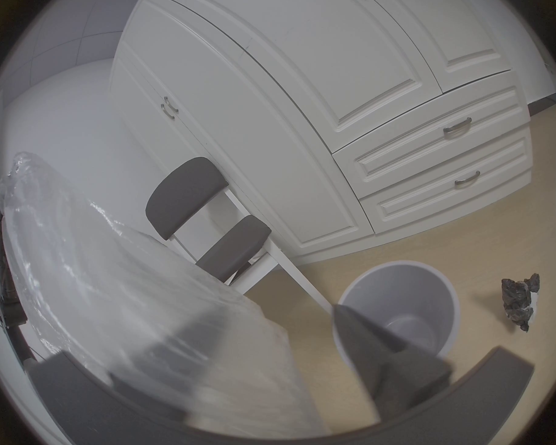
**Question:** Could you tell me how far apart the spot at (372, 238) and the spot at (387, 280) really are? A rough figure will do.
**Answer:** Around 352 mm.

**Question:** distance from camera to the spot at (351, 93)? A rough figure will do.
**Answer:** Approximately 340 mm.

**Question:** Along the viewing direction, how far away is the spot at (302, 240)? A rough figure will do.
**Answer:** Roughly 752 mm.

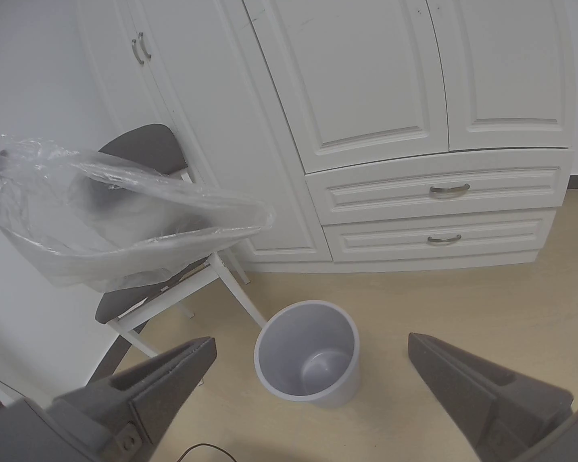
**Question:** Could you tell me how far apart the spot at (471, 394) and the spot at (455, 204) really are? A rough figure will do.
**Answer:** Around 602 mm.

**Question:** distance from camera to the spot at (263, 266)? A rough figure will do.
**Answer:** Approximately 968 mm.

**Question:** Along the viewing direction, how far away is the spot at (261, 394)? A rough figure will do.
**Answer:** Roughly 534 mm.

